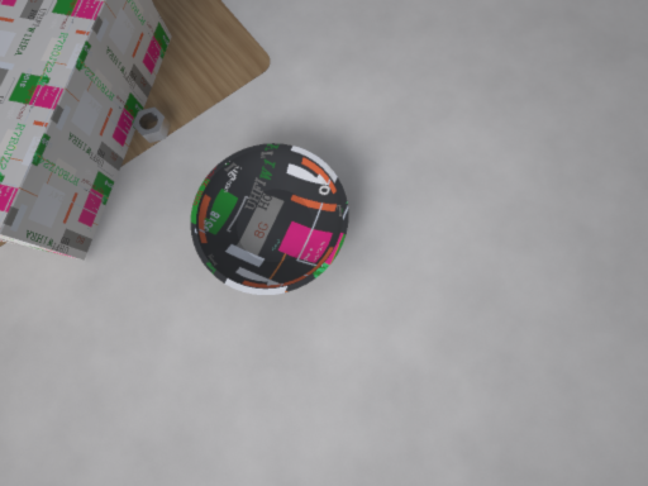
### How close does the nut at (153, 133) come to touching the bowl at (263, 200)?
Approximately 7.6 cm.

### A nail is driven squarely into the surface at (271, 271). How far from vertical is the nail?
Approximately 37°.

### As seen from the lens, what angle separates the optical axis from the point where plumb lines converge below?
Approximately 15°.

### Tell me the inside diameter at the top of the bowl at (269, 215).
Approximately 11.4 cm.

